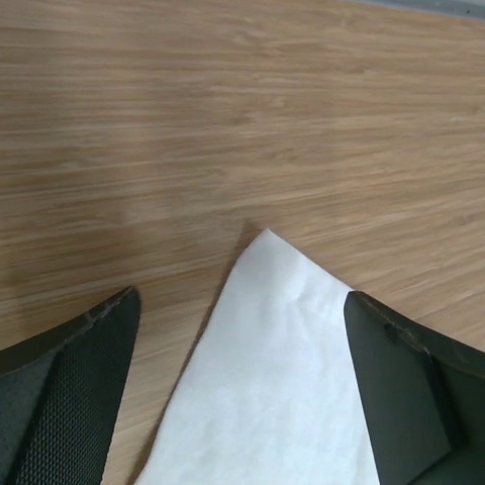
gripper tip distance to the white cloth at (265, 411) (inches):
3
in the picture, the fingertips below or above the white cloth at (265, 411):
above
